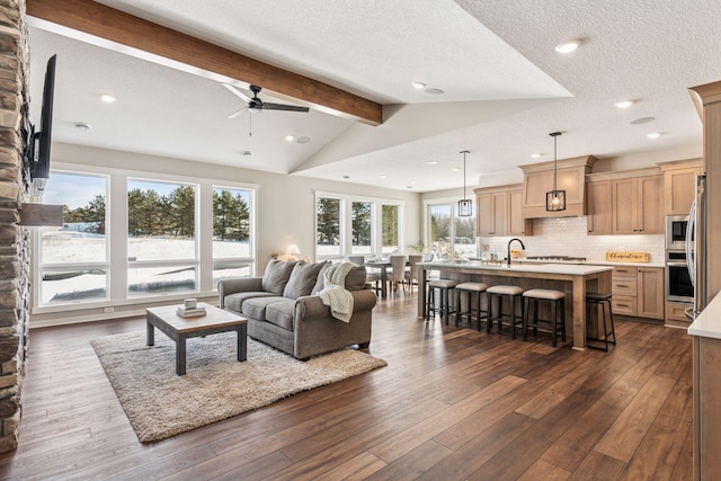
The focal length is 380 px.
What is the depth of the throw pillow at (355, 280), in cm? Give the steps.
Endpoints: (355, 265), (355, 290)
Real span ≈ 28.1 cm
Apparent span = 290 - 265 = 25 px
Distance = focal length × real span / apparent span = 380 × 28.1 / 25 = 427.1 cm
